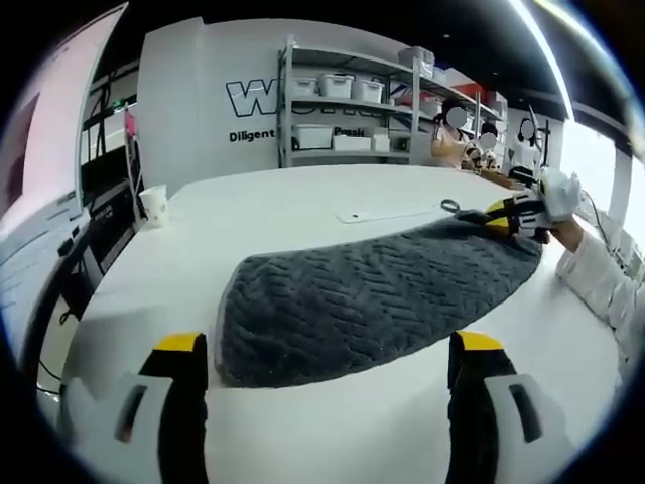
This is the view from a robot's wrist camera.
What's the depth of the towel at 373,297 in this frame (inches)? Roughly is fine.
8 inches.
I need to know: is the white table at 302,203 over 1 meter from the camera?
No.
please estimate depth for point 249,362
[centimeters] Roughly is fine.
13 centimeters.
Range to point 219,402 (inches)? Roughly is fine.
4 inches.
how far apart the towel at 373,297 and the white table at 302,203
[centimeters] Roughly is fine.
32 centimeters.
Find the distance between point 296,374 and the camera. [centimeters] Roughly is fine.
13 centimeters.
